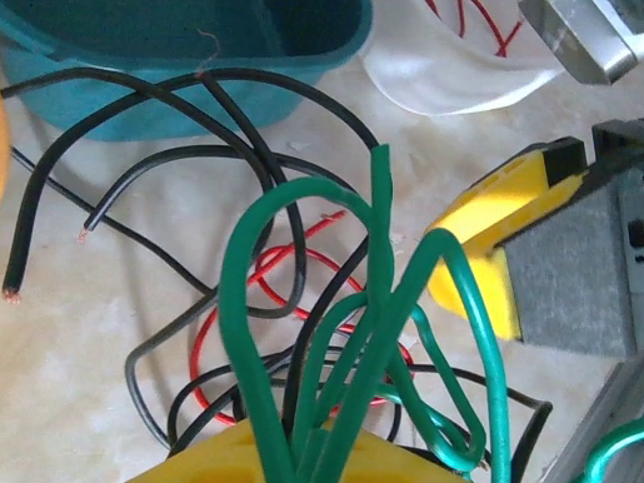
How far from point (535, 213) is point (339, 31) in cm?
13.4

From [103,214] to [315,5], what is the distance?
0.491ft

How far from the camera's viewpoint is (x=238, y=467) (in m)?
0.070

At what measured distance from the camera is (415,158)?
11.83 inches

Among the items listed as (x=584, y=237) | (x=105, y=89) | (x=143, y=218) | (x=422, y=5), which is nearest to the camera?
(x=584, y=237)

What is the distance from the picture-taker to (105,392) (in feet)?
0.581

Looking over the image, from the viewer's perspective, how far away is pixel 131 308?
0.193m

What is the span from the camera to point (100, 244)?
19.8 cm

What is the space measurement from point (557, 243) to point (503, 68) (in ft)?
0.492

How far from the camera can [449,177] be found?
307mm

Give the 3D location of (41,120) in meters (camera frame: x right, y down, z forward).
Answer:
(-0.120, -0.052, 0.206)

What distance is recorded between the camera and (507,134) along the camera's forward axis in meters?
0.351

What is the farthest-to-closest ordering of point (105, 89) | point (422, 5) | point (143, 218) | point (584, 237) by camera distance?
point (422, 5) → point (143, 218) → point (105, 89) → point (584, 237)

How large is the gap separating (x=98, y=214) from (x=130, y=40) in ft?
0.315

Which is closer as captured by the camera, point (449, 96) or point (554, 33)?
point (554, 33)

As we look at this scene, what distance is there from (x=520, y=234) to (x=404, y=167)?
145mm

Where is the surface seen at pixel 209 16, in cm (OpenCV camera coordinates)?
(-6.1, -12.1, 26.7)

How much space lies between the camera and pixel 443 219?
0.748ft

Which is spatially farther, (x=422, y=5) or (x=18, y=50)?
(x=422, y=5)

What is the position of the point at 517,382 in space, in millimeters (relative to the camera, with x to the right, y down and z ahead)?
(105, 76, 267)

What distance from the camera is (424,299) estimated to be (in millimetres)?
263

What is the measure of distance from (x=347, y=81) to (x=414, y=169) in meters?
0.066

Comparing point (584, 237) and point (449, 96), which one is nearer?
point (584, 237)
